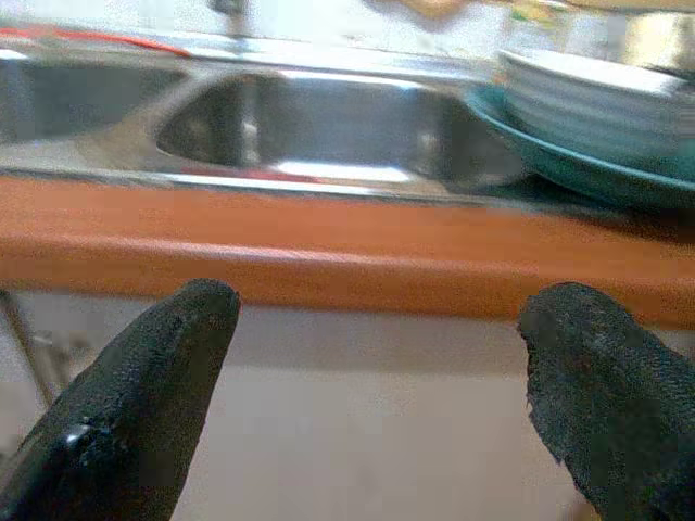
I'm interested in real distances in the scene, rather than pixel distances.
<question>What's the straight distance from the spot at pixel (544, 21) over to the spot at pixel (268, 122)?</question>
<answer>The distance separating the spot at pixel (544, 21) and the spot at pixel (268, 122) is roughly 39.0 centimetres.</answer>
<question>Say how far the spot at pixel (222, 332) is from the spot at pixel (561, 379).</question>
<answer>The distance from the spot at pixel (222, 332) to the spot at pixel (561, 379) is 6.8 centimetres.</answer>
<question>Determine whether the spot at pixel (369, 287) or the spot at pixel (561, 379) is closer to the camera.</question>
<answer>In the depth comparison of the spot at pixel (369, 287) and the spot at pixel (561, 379), the closer one is the spot at pixel (561, 379).</answer>
<question>What depth does the camera see the spot at pixel (544, 21) at?</question>
<answer>The camera sees the spot at pixel (544, 21) at a depth of 55.7 centimetres.</answer>
<question>what is distance of the spot at pixel (575, 457) to the camera</question>
<answer>The spot at pixel (575, 457) lies at roughly 7.9 centimetres from the camera.</answer>
